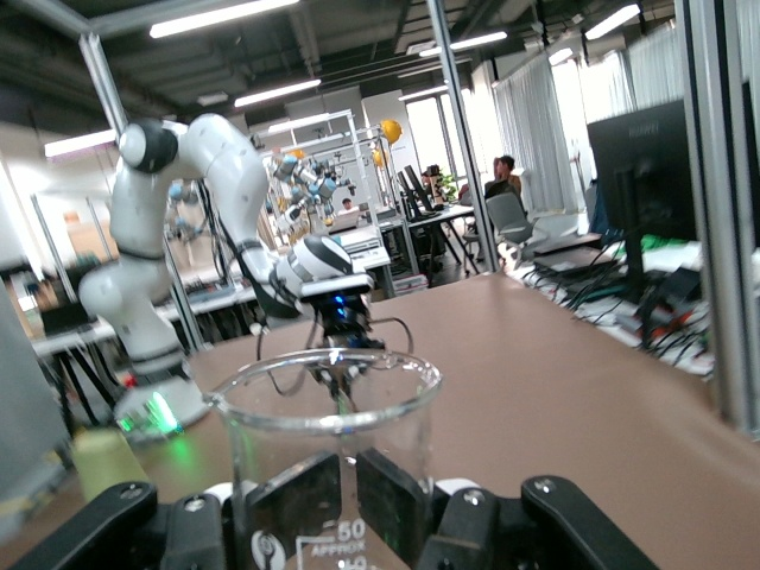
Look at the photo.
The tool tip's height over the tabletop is 34 centimeters.
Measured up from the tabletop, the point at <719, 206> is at 30 centimeters.
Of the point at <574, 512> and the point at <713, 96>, the point at <574, 512> is lower.
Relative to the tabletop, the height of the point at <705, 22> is 51 centimeters.
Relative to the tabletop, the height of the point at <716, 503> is 0 centimeters.
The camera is 42 centimeters above the tabletop.
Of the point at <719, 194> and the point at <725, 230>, the point at <725, 230> is lower.
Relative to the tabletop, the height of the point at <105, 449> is 23 centimeters.
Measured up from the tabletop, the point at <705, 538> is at 0 centimeters.
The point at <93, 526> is 37 centimeters above the tabletop.
